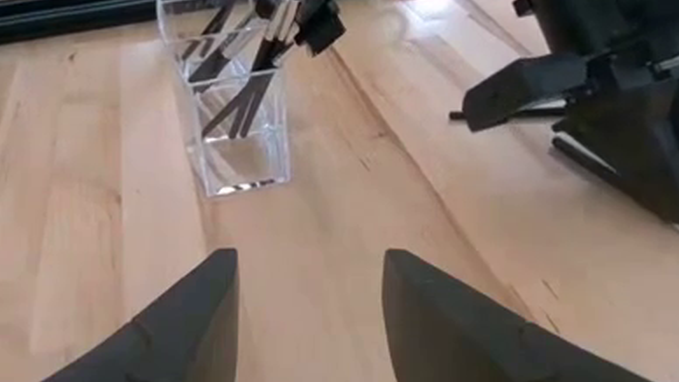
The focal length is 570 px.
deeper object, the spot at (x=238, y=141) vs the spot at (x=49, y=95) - The spot at (x=49, y=95).
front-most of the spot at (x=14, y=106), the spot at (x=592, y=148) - The spot at (x=592, y=148).
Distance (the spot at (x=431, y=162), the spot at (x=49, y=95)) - 31.4 cm.
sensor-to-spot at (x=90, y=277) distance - 29.7 cm.
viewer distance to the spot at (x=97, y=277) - 29.8 cm.
